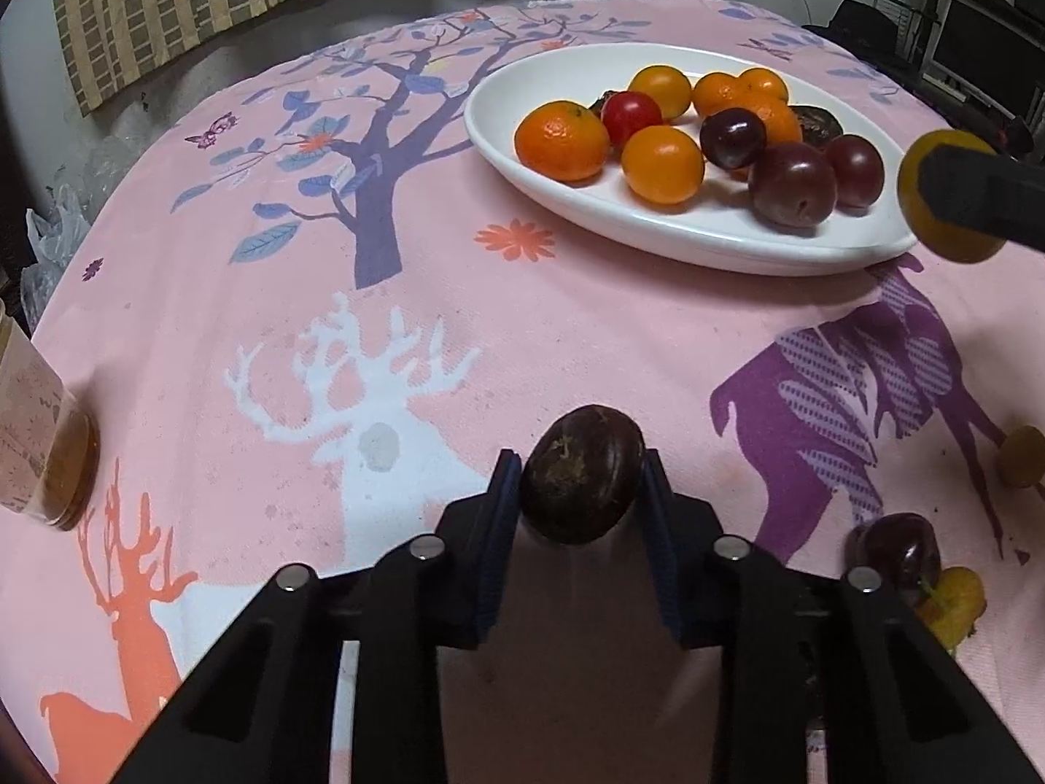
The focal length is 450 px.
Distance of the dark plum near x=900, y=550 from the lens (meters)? About 0.087 m
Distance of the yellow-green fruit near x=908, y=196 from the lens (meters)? About 0.087 m
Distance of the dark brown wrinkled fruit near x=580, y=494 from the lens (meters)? About 0.104 m
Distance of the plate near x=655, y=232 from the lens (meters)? About 0.138 m
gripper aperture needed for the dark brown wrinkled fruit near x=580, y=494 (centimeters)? About 2.9 cm
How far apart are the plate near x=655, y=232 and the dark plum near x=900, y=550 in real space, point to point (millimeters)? About 120 mm
